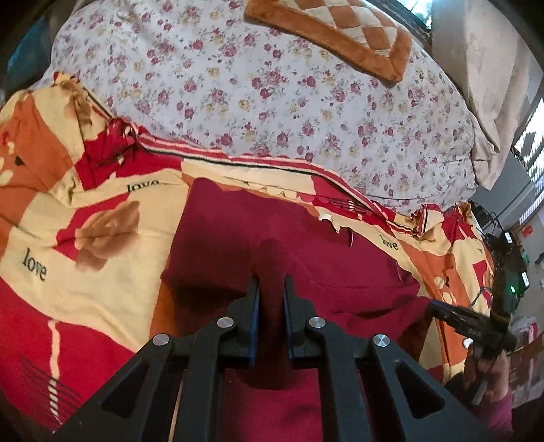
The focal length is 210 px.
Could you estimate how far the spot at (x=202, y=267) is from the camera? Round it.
0.19 metres
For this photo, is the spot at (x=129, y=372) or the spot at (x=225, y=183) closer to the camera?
The spot at (x=129, y=372)
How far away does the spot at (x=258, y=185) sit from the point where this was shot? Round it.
0.39 metres
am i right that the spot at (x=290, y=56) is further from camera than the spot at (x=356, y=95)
Nope
